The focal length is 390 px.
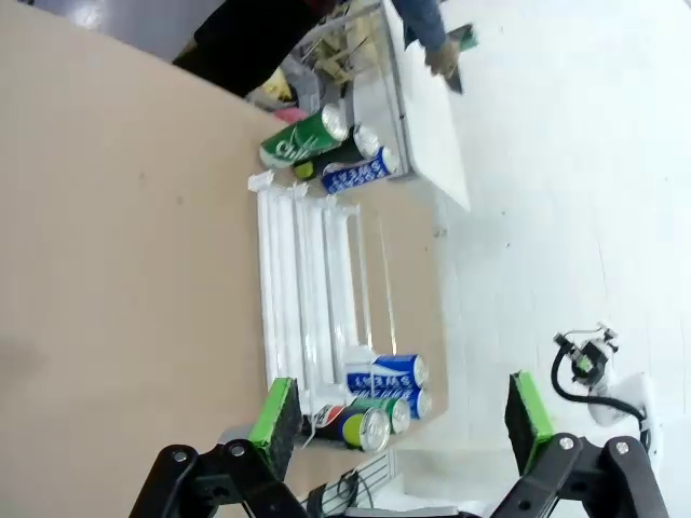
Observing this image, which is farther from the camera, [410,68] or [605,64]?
[605,64]

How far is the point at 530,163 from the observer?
187.1cm

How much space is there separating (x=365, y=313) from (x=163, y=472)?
65.3 centimetres

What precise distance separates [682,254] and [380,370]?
178.4cm

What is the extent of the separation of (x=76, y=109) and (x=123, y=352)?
10.45 inches

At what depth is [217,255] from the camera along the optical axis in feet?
1.561

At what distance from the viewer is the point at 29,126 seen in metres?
0.284

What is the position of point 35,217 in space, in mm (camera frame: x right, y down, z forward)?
(-294, -44, 288)

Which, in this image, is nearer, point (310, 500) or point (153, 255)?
point (153, 255)

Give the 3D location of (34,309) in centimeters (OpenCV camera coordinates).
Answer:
(-28.5, 4.2, 27.8)

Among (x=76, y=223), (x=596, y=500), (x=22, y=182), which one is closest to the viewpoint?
(x=596, y=500)

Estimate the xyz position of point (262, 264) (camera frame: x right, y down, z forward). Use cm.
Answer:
(-11.2, 0.2, 53.0)

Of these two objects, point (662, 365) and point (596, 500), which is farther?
point (662, 365)

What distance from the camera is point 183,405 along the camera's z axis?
1.297ft

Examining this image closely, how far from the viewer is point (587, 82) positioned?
67.63 inches

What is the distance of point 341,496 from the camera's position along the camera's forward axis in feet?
2.586

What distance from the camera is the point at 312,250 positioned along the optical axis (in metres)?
0.621

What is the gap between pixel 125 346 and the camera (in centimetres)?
35.3

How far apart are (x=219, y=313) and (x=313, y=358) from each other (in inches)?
7.02

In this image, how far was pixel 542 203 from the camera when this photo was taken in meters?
1.819

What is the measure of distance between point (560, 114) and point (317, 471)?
6.792 feet

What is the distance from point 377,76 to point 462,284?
149.1 cm

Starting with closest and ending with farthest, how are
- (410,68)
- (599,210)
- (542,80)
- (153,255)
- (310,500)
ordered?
(153,255), (310,500), (410,68), (599,210), (542,80)
